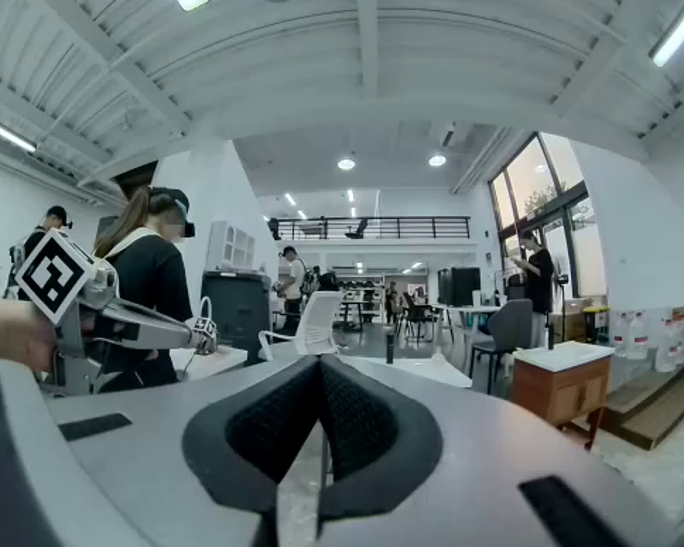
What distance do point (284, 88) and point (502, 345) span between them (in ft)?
9.313

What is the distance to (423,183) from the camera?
6.705 metres

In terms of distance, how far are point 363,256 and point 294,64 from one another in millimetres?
6226

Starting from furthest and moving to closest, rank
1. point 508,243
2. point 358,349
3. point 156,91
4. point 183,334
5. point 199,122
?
1. point 508,243
2. point 358,349
3. point 199,122
4. point 156,91
5. point 183,334

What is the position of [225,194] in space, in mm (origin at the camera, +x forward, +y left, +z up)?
(3049, 1911, 1288)

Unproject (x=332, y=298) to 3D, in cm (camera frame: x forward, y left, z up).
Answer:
(162.7, 6.8, -19.5)

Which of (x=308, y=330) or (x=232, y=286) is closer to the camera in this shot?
(x=308, y=330)

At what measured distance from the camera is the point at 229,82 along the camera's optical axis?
1.283 meters

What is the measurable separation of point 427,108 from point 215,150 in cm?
197.9

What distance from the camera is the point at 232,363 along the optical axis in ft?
3.598

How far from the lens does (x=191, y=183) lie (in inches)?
60.14

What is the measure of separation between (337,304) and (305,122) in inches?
63.88

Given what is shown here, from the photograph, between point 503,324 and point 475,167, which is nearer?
point 503,324

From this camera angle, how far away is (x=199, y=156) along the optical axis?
1562 millimetres

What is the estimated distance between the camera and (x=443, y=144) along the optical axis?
4.811 m

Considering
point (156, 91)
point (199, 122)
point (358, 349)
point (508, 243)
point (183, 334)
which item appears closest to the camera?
point (183, 334)

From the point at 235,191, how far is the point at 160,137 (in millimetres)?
1784

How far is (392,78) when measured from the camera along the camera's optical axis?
4.444 ft

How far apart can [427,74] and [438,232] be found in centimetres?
617.6

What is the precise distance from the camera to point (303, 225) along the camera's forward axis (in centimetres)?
707.2

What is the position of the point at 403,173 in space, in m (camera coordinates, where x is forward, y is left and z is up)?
(6.663, -2.131, 3.337)

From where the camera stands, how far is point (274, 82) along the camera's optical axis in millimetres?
1364

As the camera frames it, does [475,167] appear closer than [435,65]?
No
